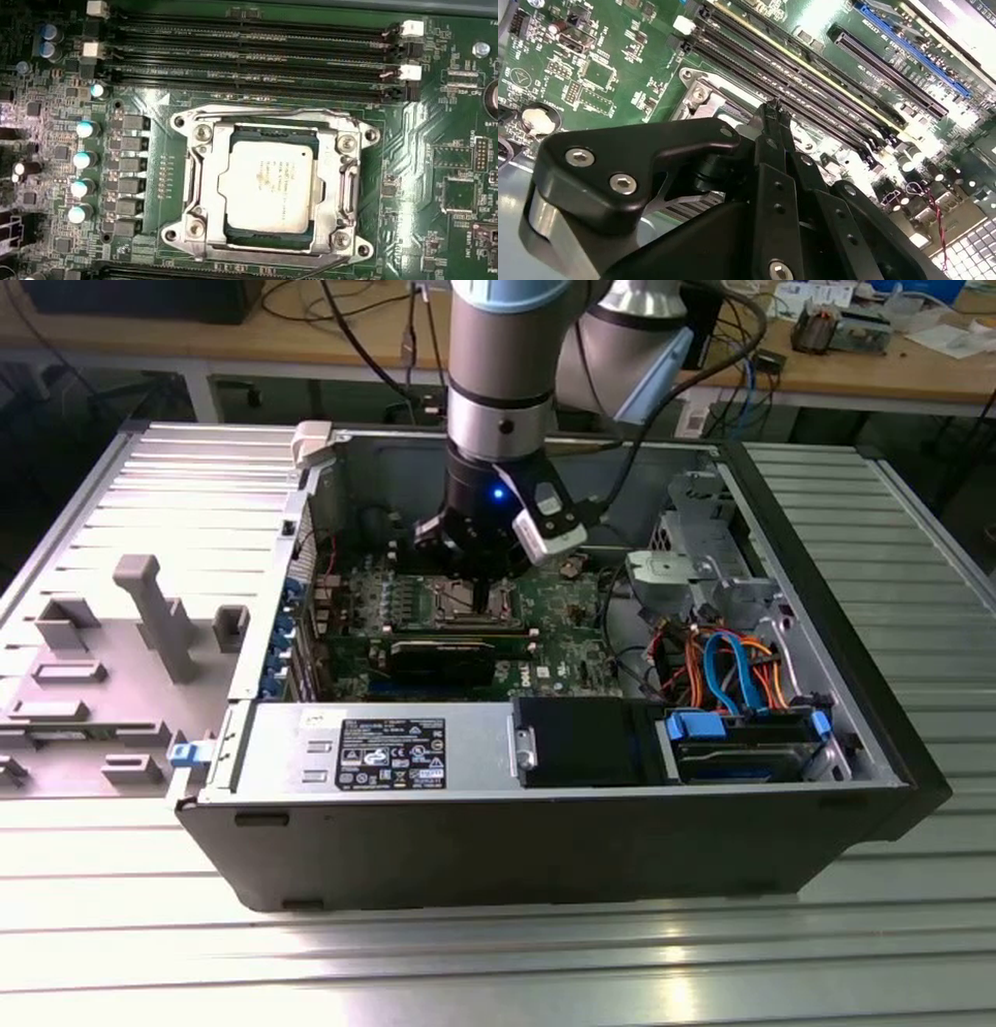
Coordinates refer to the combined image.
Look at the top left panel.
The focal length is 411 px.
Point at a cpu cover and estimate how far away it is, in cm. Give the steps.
Pixel: (201, 183)
Edges: (184, 182), (359, 191)
Apparent span = sqrt((359 - 184)^2 + (191 - 182)^2) = 175 px
True span: about 8.4 cm
Depth = focal length * true span / apparent span = 411 * 8.4 / 175 = 19.7 cm
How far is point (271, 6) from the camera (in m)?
0.205
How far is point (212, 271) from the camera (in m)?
0.199
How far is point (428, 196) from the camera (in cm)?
19.9
